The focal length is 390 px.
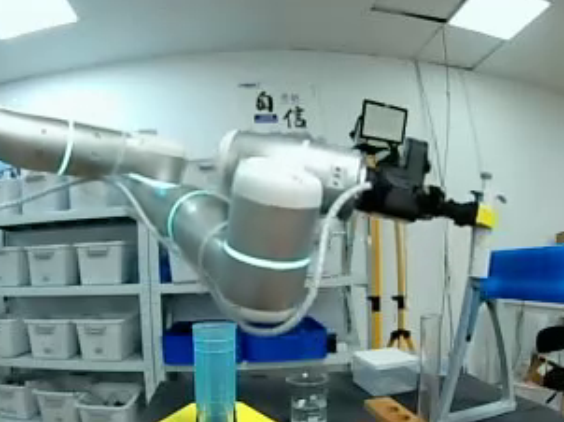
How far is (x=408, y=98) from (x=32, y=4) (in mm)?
2691

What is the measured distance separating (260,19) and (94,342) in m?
2.25

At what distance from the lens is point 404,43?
2763mm

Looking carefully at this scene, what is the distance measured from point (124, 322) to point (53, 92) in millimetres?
1883

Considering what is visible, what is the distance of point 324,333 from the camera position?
6.377ft

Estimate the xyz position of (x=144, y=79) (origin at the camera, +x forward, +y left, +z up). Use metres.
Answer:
(2.661, 0.964, 0.992)

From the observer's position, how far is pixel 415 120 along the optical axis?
289.9 centimetres

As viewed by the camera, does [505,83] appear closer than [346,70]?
No

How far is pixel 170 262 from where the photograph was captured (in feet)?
6.38

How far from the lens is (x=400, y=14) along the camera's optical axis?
7.842 ft

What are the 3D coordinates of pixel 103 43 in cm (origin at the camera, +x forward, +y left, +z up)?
(242.0, 119.9, 123.2)

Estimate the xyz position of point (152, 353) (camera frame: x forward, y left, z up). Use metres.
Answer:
(1.868, 0.665, -0.736)

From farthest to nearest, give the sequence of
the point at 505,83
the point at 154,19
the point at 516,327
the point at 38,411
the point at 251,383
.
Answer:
the point at 505,83 → the point at 516,327 → the point at 154,19 → the point at 38,411 → the point at 251,383

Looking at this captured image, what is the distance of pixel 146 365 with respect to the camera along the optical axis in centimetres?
185.5

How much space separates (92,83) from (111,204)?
120.3 cm

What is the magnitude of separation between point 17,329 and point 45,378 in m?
0.46

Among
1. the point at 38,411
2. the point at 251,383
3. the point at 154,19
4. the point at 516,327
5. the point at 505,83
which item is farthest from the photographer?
the point at 505,83

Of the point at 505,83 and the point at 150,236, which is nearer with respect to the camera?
the point at 150,236

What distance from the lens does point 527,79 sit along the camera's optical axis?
3.14m

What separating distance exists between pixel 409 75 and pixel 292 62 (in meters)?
0.96

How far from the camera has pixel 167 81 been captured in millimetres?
2679

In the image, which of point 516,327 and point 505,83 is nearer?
point 516,327

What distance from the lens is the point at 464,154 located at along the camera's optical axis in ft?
9.61
